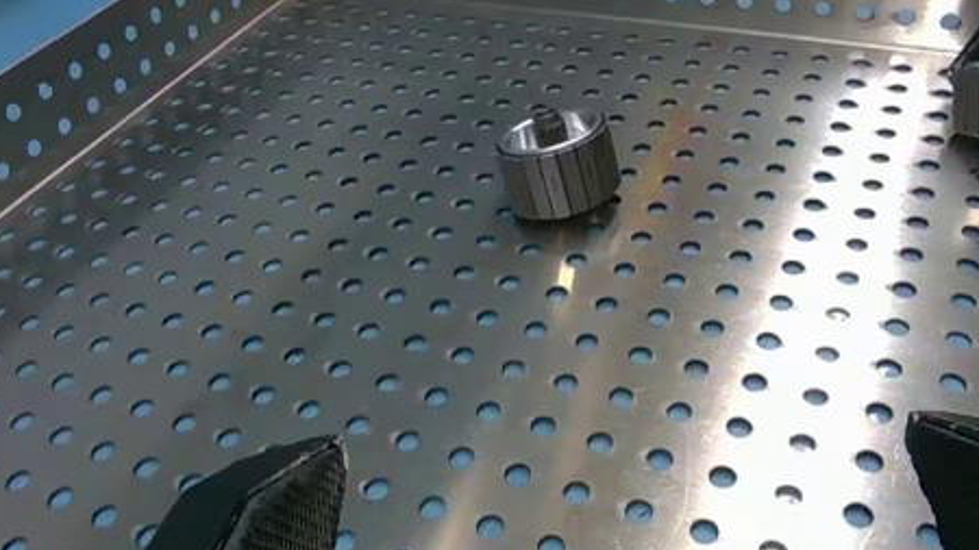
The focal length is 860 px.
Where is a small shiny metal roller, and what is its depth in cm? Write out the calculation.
Pixel: (555, 155)
Edges: (502, 177), (611, 146)
Apparent size = sqrt((611 - 502)^2 + (177 - 146)^2) = 113 px
Real size: about 3.4 cm
Distance = focal length * real size / apparent size = 860 * 3.4 / 113 = 25.9 cm
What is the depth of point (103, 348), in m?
0.242
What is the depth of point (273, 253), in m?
0.263
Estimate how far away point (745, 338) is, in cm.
21.9
